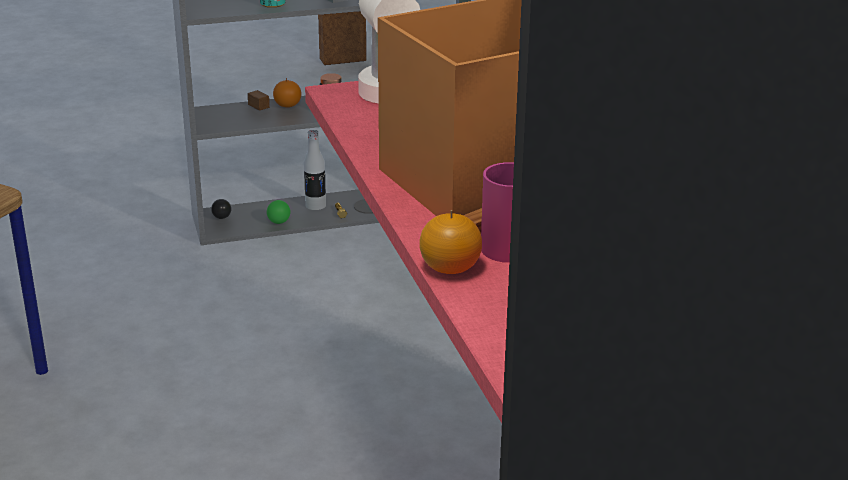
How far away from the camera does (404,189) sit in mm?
1695

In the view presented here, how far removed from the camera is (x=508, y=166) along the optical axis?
1.533 meters

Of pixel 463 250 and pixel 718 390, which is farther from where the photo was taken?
pixel 463 250

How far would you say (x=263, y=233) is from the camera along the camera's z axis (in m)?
3.489

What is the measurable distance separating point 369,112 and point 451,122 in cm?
41.4

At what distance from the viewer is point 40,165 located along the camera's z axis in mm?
3890

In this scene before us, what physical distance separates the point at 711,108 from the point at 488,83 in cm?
44.1

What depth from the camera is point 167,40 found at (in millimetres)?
4884

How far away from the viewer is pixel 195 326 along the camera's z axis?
3.094 meters

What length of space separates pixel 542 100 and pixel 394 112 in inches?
24.04

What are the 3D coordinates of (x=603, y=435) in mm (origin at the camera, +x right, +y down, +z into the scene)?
(183, 199, 1280)

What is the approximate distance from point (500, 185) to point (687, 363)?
0.332 metres

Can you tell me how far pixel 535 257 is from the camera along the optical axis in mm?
1150

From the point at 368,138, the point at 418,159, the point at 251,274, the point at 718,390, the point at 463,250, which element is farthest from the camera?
the point at 251,274

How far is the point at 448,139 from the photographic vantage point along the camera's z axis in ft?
5.090

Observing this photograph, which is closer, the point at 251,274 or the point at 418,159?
the point at 418,159

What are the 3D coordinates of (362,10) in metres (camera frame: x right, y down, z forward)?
(-0.095, -0.354, 1.938)

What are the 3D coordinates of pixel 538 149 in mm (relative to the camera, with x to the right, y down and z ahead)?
(100, -79, 1097)

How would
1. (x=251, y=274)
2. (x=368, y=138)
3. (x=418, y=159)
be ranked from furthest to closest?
(x=251, y=274) > (x=368, y=138) > (x=418, y=159)

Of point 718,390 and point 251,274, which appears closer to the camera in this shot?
point 718,390

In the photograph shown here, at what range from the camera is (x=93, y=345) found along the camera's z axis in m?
3.017

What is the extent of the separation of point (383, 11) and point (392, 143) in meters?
0.281

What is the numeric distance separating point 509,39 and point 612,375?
26.12 inches
